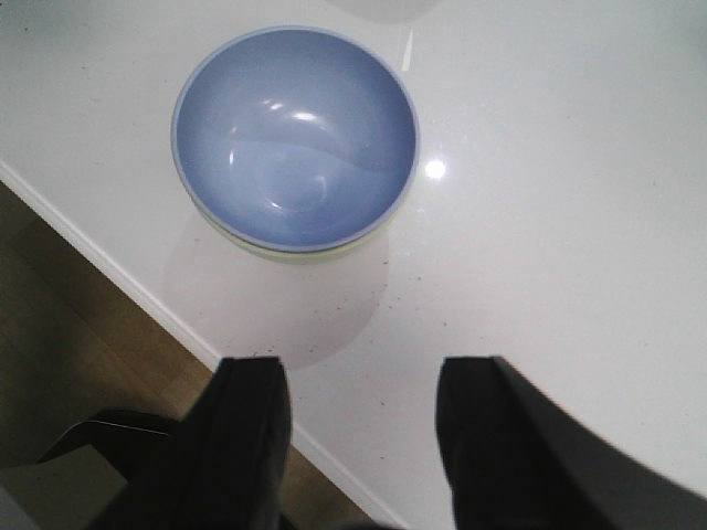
Out of the spot at pixel column 481, row 200 and the green bowl near column 289, row 254, the one further from the camera is the spot at pixel column 481, row 200.
From the lens, the spot at pixel column 301, row 306 is about 33.4 cm away.
The depth of the spot at pixel column 492, row 167 is 37.8 cm.
The image puts the spot at pixel column 649, row 278 at a depth of 34.8 cm.
The depth of the spot at pixel column 169, row 320 is 33.0 cm.
The range from the camera to the spot at pixel column 464, row 50 is 42.0 cm.
The camera depth at the spot at pixel column 412, row 475 is 29.9 cm.
